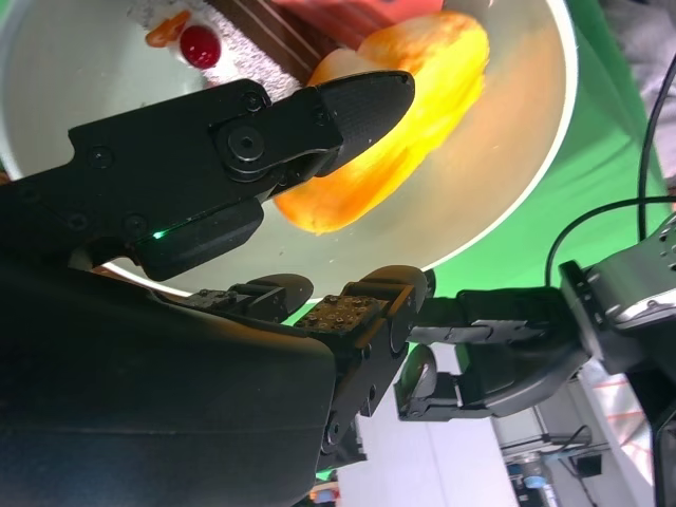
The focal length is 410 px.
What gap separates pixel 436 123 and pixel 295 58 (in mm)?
64

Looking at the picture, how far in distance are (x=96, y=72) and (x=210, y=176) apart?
0.11 meters

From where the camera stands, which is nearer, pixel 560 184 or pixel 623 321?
pixel 623 321

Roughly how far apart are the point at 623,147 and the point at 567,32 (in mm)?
226

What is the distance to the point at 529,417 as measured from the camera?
211.7 cm

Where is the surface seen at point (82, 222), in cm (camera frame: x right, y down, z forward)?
(-4.1, -0.5, 6.4)

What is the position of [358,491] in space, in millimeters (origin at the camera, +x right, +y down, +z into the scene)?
(95, 1436, 2444)

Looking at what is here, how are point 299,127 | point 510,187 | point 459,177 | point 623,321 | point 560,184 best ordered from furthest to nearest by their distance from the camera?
point 560,184 → point 623,321 → point 459,177 → point 510,187 → point 299,127

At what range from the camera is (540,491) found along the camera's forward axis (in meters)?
1.99

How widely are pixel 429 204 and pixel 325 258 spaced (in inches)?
2.70

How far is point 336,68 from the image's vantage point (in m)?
0.14

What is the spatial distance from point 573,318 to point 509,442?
218.5 centimetres

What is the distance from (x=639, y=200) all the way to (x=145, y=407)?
34.7 cm

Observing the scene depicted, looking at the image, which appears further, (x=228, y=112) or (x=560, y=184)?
(x=560, y=184)

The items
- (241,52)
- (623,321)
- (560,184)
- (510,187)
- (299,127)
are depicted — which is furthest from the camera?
(560,184)

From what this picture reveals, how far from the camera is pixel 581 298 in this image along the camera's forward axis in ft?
0.87

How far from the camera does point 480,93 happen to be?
7.24 inches

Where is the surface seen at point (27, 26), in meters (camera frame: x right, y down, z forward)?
(-0.080, -0.058, 0.104)

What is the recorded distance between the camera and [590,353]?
267mm

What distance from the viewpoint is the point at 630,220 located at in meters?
0.41

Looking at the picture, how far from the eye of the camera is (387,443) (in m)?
2.43

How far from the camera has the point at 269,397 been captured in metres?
0.07
